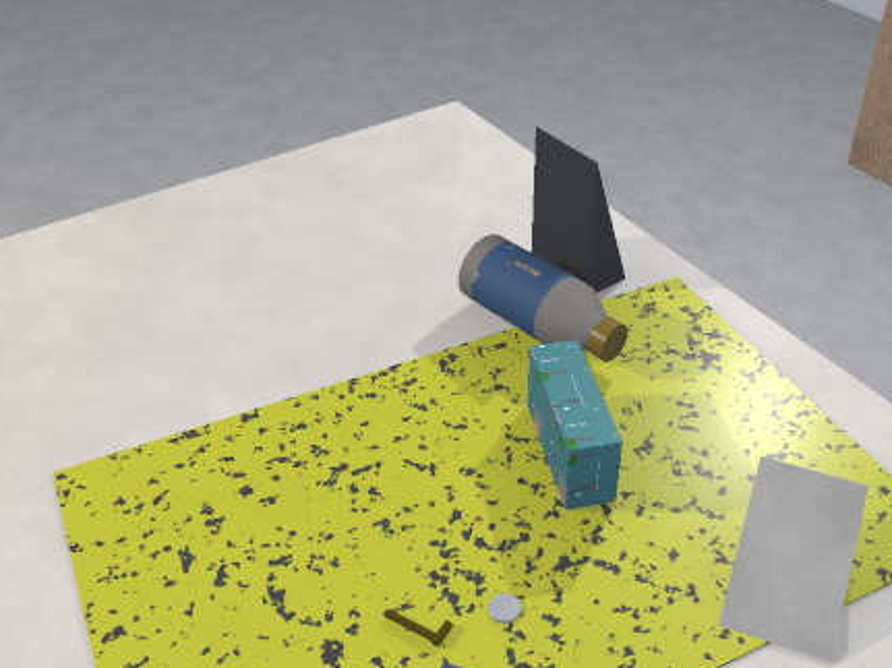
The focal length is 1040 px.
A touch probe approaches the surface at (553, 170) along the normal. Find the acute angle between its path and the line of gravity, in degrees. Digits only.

90

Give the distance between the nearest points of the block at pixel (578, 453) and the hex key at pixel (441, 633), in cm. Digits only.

10.9

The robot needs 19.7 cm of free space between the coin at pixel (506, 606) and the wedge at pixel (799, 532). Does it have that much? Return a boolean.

False

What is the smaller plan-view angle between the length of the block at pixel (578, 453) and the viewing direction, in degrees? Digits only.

10

